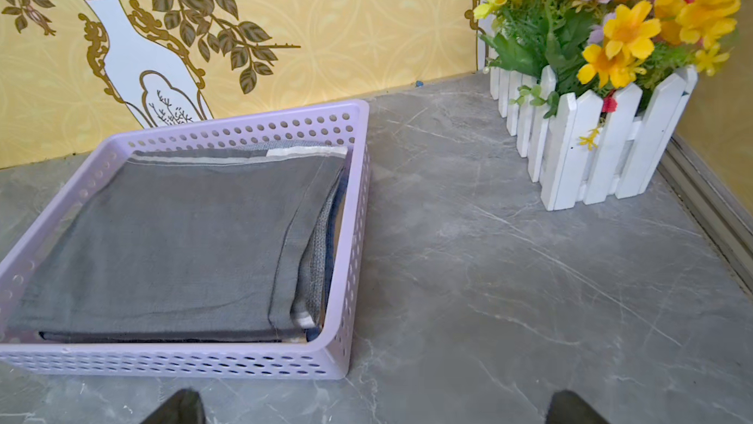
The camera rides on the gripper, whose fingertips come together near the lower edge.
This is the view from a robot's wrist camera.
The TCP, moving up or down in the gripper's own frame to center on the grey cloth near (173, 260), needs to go 10.3 cm down.
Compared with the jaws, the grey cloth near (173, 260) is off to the left.
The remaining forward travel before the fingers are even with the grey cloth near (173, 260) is 20.6 cm.
